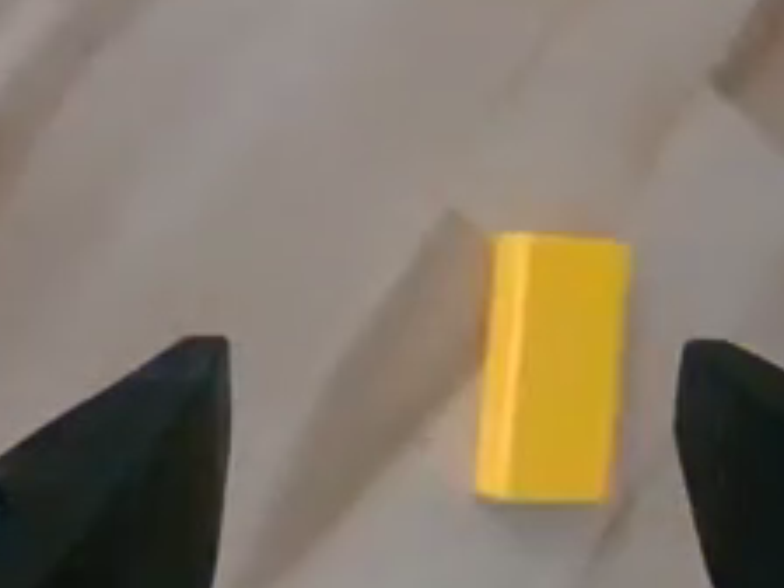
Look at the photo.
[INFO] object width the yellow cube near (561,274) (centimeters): 3.4
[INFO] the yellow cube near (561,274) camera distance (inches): 10.7
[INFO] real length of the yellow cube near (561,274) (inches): 2.5
